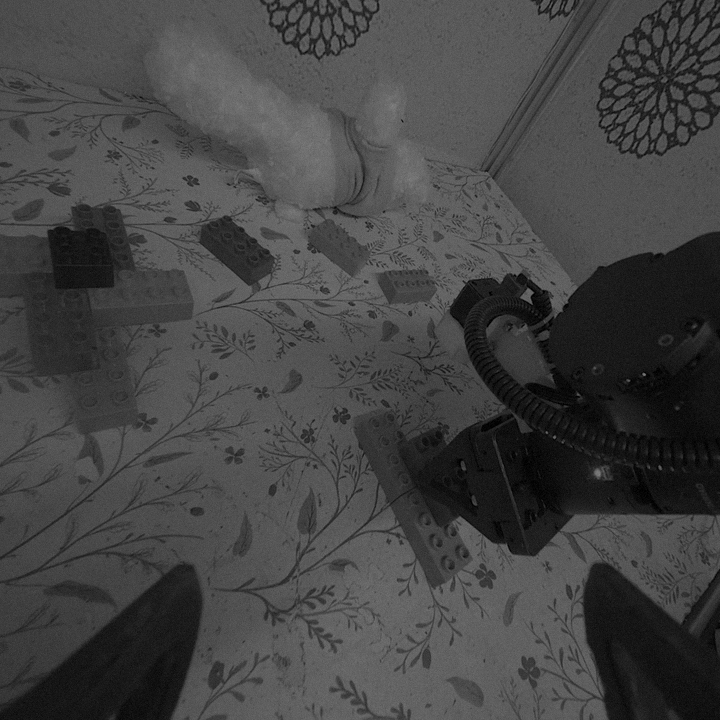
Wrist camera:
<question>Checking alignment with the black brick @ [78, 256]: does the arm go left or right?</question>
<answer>Left.</answer>
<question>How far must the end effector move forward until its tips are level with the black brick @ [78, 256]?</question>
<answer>7.9 inches.</answer>
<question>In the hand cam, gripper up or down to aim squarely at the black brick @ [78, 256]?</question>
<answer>Up.</answer>
